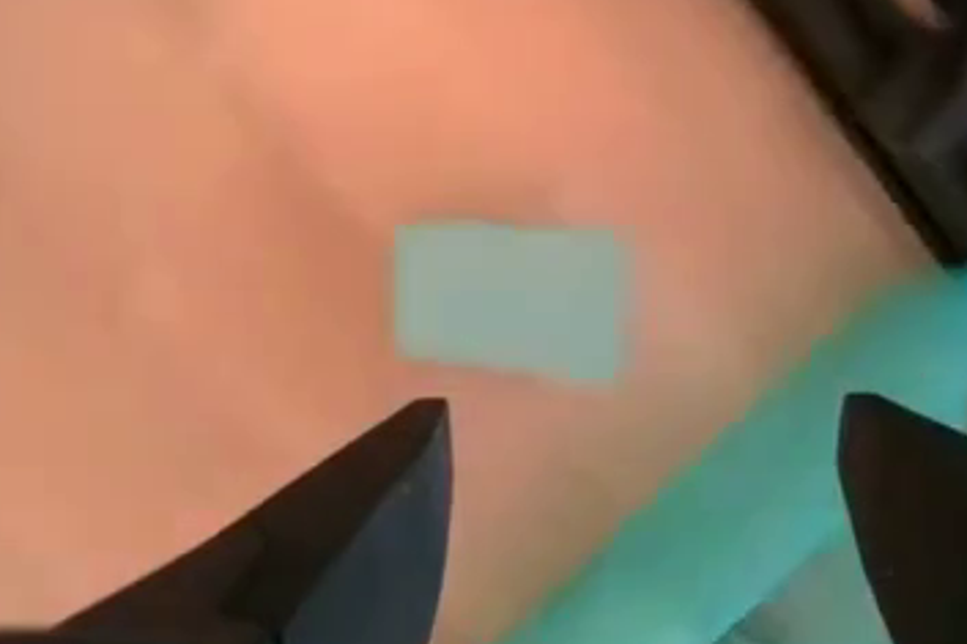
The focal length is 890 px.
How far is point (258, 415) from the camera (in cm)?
19.5
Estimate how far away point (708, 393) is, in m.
0.214
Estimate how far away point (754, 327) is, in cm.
21.4
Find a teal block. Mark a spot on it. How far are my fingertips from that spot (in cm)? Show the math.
Where the fingertips would meet: at (646, 454), depth ≈ 10.9 cm
Teal block: at (510, 297), depth ≈ 19.5 cm
Forward = object depth − fingertip depth = 19.5 − 10.9 = 8.6 cm
Right of the fingertips ≈ -2.1 cm
Down from the fingertips ≈ -2.0 cm
Straight-line distance = √(forward² + right² + down²) = √(8.6² + (-2.1)² + (-2.0)²) = 9.1 cm
